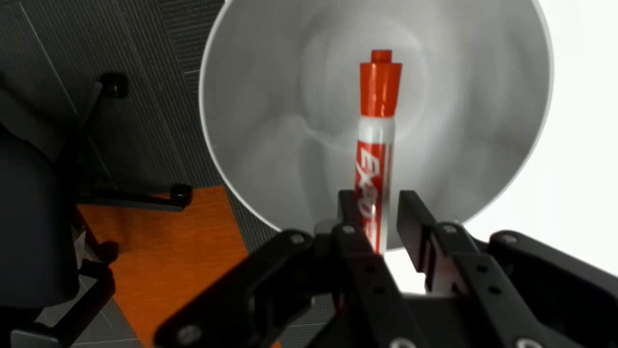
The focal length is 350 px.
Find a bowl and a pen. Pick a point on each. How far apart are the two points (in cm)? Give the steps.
Bowl: at (261, 125), depth ≈ 22.9 cm
Pen: at (378, 99), depth ≈ 15.4 cm
Difference in the image plane ≈ 6.2 cm
Depth difference = 22.9 - 15.4 = 7.5 cm
Total distance = sqrt(difference in the image plane^2 + depth difference^2) = sqrt(6.2^2 + 7.5^2) = 9.7 cm
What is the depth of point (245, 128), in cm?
21.8
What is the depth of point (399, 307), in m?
0.081
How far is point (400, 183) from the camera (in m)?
0.243
